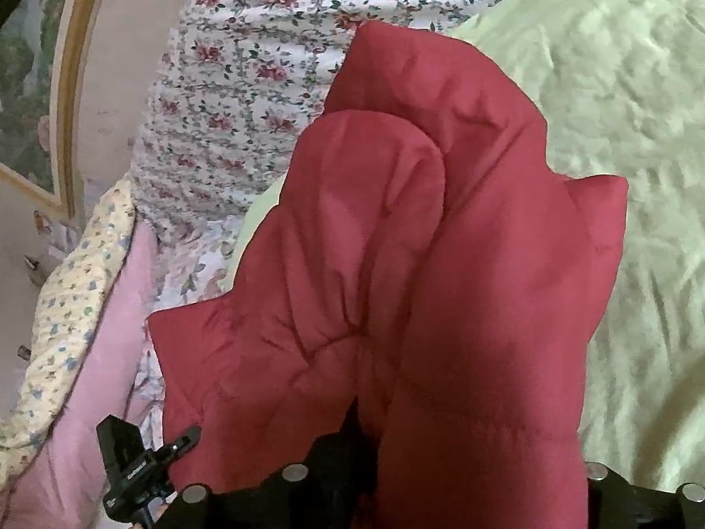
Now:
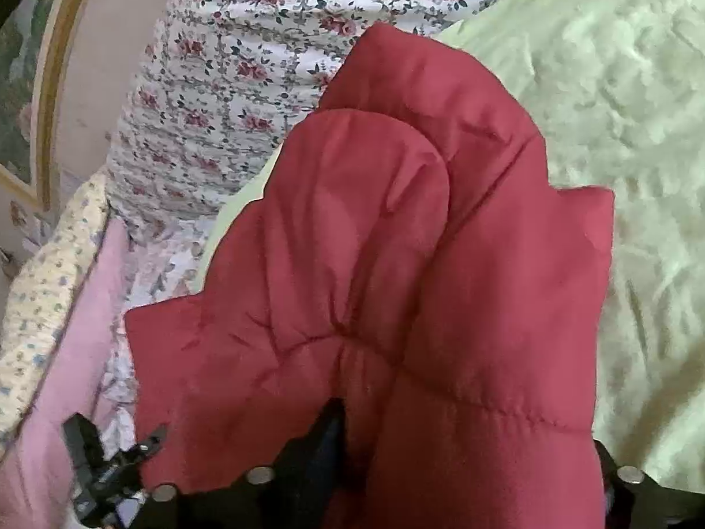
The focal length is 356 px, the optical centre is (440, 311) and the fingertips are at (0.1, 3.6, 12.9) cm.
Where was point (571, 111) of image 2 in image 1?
[591, 103]
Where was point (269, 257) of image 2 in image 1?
[286, 260]
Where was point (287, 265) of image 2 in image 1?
[303, 268]
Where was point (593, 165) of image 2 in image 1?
[615, 157]
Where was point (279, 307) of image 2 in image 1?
[301, 309]
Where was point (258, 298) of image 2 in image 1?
[281, 300]
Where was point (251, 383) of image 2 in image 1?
[283, 384]
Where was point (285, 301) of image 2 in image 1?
[306, 304]
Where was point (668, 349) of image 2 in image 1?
[690, 340]
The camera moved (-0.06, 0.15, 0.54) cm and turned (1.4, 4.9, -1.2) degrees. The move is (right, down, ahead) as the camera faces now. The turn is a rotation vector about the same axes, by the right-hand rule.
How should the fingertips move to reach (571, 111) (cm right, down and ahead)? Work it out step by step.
Match in image 1: (591, 103)
Lens distortion: too large to triangulate
Depth by eye ≈ 20.9 cm
Right of the camera ≈ 9.2 cm
Down from the camera ≈ -14.1 cm
Offset = (right, down, depth) - fingertips = (9.2, -14.1, 20.9) - (0.1, 3.6, 12.9) = (9.1, -17.7, 8.0) cm
Would the fingertips close on that exact spot? no
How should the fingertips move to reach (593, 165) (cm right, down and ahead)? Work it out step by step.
Match in image 1: (615, 157)
Lens distortion: too large to triangulate
Depth by eye ≈ 18.4 cm
Right of the camera ≈ 9.1 cm
Down from the camera ≈ -8.7 cm
Offset = (right, down, depth) - fingertips = (9.1, -8.7, 18.4) - (0.1, 3.6, 12.9) = (9.0, -12.3, 5.5) cm
Would the fingertips close on that exact spot? no
